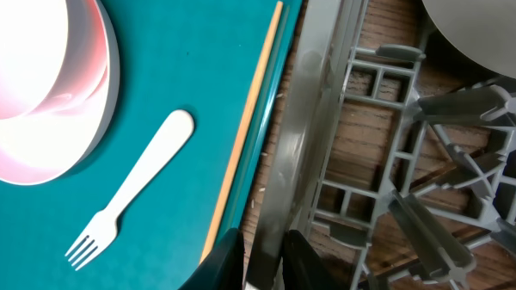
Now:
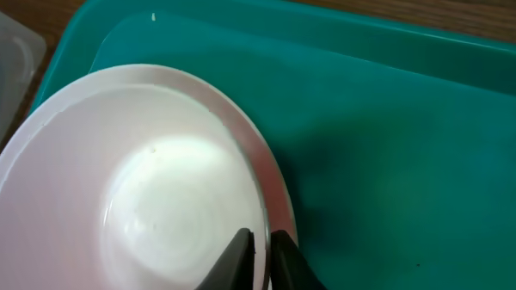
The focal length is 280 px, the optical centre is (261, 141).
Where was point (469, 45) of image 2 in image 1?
out of view
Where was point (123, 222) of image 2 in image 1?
[28, 54]
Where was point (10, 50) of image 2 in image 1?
out of view
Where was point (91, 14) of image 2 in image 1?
out of view
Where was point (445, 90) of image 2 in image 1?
out of view
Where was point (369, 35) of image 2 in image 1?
out of view
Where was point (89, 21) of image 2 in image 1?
out of view
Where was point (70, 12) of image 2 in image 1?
out of view
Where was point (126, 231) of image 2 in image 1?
[31, 59]
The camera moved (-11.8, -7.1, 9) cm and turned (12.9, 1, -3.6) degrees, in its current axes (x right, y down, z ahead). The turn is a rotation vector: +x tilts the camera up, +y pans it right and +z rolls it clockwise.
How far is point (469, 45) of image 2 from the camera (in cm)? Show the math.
Match in image 1: out of view, so can't triangulate
Depth by eye ~ 11.4 cm
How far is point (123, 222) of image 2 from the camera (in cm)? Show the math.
Match in image 1: (28, 54)
Lens distortion: small
Corrected for the turn = (28, 54) rotated by (-12.9, -1, 3.6) degrees = (35, 105)
Disparity in y = 105 - 222 = -117 px
Pixels from centre = 105 - 141 = -36 px
Depth = (focal length * move down - pixels from centre * move ahead) / disparity = (280 * (-7.1) - (-36) * 9) / (-117) = (-1988 - (-324)) / (-117) = -1664 / (-117) = 14.2 cm
